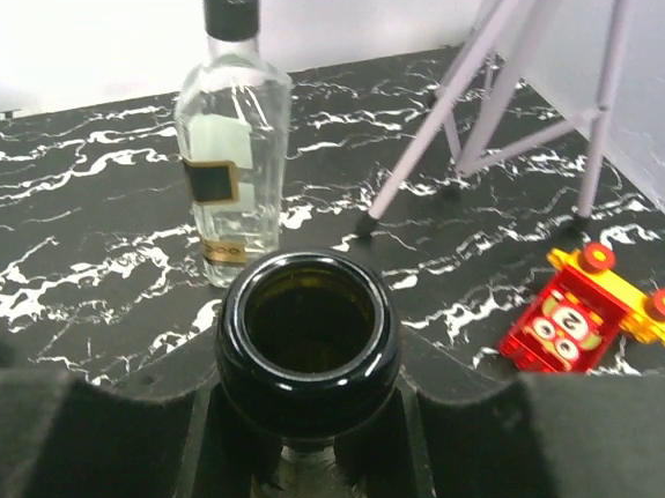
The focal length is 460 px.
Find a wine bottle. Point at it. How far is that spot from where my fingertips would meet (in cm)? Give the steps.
Where the fingertips would meet: at (310, 298), depth: about 14.9 cm
Wine bottle: at (234, 106), depth: about 25.3 cm
Forward = object depth - fingertip depth = 25.3 - 14.9 = 10.4 cm
Right of the fingertips: about -4.4 cm
Down from the fingertips: about -9.3 cm
Total distance = sqrt(forward^2 + right^2 + down^2) = sqrt(10.4^2 + (-4.4)^2 + (-9.3)^2) = 14.6 cm
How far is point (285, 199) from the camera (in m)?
0.480
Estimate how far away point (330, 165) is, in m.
0.516
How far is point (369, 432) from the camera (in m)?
0.089
